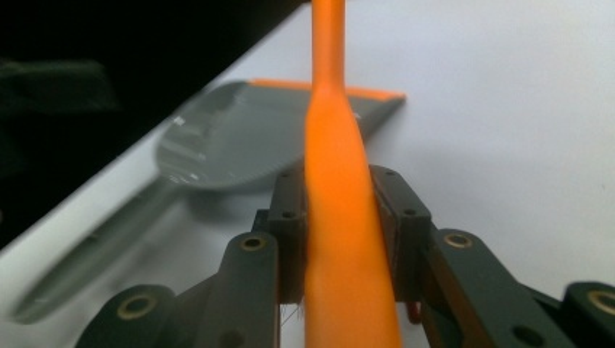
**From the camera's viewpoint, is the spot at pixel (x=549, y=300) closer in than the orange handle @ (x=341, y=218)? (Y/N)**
Y

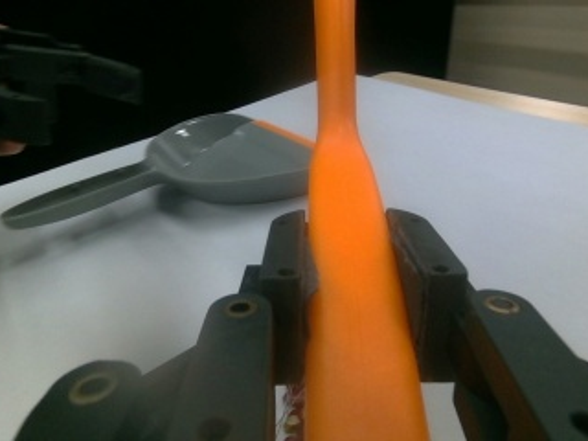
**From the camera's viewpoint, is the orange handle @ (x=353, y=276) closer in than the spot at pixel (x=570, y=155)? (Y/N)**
Y

